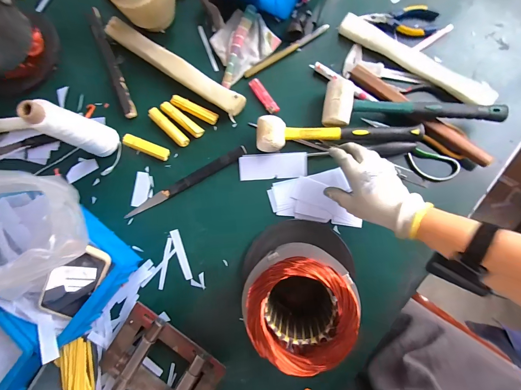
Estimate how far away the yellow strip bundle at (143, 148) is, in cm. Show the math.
Endpoints: (122, 137), (169, 156)
Physical size ≈ 10.1 cm
Apparent size = √((169 − 122)² + (156 − 137)²) = 51 px
Focal length ≈ 270 px
Distance from the camera = focal length × physical size / apparent size = 270 × 10.1 / 51 = 53.5 cm
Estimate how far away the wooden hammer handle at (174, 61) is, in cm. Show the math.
Endpoints: (107, 24), (243, 109)
Physical size ≈ 32.3 cm
Apparent size = √((243 − 107)² + (109 − 24)²) = 160 px
Distance from the camera = focal length × physical size / apparent size = 270 × 32.3 / 160 = 54.5 cm
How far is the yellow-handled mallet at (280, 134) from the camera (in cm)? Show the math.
Endpoints: (256, 133), (424, 133)
Physical size ≈ 29.8 cm
Apparent size = 424 − 256 = 168 px
Distance from the camera = focal length × physical size / apparent size = 270 × 29.8 / 168 = 47.9 cm
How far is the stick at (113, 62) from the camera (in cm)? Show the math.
Endpoints: (91, 8), (133, 118)
Physical size ≈ 24.7 cm
Apparent size = √((133 − 91)² + (118 − 8)²) = 118 px
Distance from the camera = focal length × physical size / apparent size = 270 × 24.7 / 118 = 56.5 cm
